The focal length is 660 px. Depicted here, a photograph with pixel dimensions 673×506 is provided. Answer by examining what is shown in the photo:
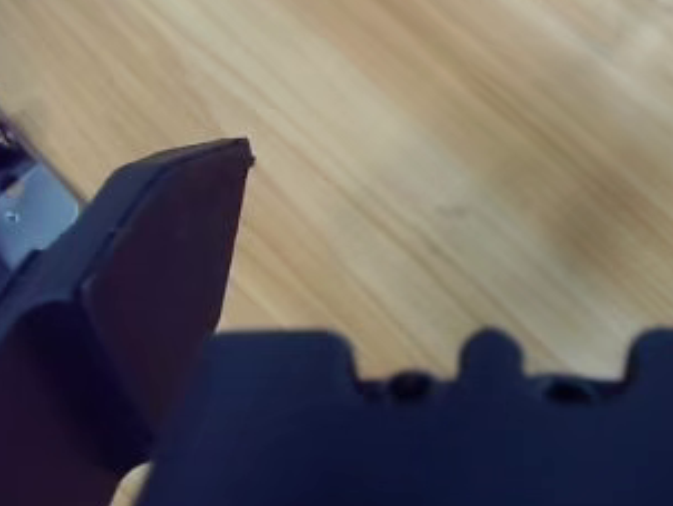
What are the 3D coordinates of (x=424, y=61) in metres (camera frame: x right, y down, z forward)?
(0.043, -0.097, 0.328)

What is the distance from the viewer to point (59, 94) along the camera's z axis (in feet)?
1.233

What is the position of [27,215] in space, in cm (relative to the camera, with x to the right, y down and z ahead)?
(-14.5, -2.0, 35.9)

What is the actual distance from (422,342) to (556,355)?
0.199ft

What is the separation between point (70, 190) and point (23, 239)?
30 mm

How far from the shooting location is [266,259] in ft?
1.090

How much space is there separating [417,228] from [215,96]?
0.127 metres

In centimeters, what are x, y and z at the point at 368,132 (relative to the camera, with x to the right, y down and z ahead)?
(1.5, -5.9, 32.9)

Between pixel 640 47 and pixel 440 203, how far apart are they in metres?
0.128

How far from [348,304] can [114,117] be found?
0.157 metres

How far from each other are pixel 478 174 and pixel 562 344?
3.48 inches

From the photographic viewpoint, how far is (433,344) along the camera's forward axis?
0.304 meters

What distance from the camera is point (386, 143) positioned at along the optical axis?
0.326 meters

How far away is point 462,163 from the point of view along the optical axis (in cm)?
31.4

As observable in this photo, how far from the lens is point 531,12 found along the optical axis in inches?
12.50

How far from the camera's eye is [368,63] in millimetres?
335

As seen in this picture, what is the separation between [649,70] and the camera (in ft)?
0.974

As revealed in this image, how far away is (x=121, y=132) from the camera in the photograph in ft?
1.191
